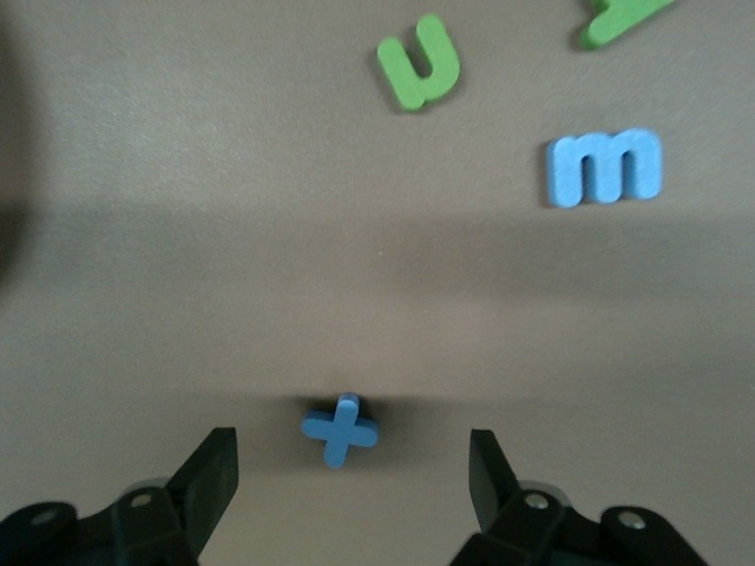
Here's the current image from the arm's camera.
<question>what correction lines the end effector up with the small blue cross-shaped letter at (342,429)? horizontal and vertical</question>
<answer>0.5 cm to the left / 0.7 cm up</answer>
<question>what correction lines the end effector up with the green u-shaped letter at (413,89)? horizontal and vertical
[a] 2.1 cm to the right / 12.9 cm down [b] 2.1 cm to the left / 12.9 cm up [c] 2.1 cm to the left / 12.9 cm down [d] 2.1 cm to the right / 12.9 cm up</question>
<answer>[d]</answer>
<question>Give the along-axis distance from the fingertip plane to the small blue cross-shaped letter at (342,429).</question>
<answer>1.2 cm</answer>
